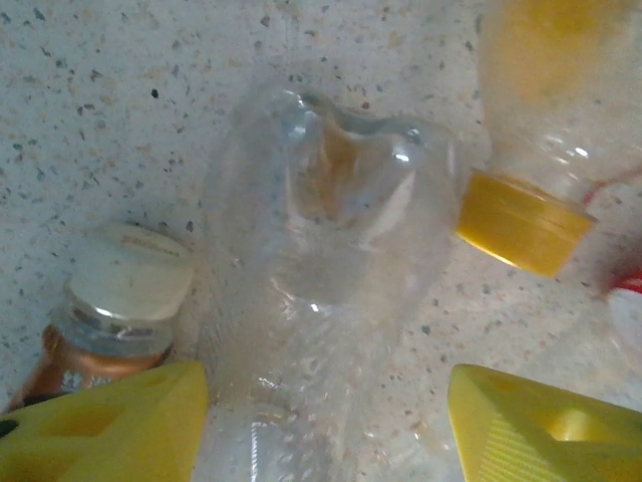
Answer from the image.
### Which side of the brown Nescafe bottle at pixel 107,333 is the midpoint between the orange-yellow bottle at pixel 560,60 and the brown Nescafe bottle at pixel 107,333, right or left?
Right.

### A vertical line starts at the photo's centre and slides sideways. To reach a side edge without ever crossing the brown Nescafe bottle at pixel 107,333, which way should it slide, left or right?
Right.

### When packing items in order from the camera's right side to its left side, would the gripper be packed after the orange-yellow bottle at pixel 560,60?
Yes.

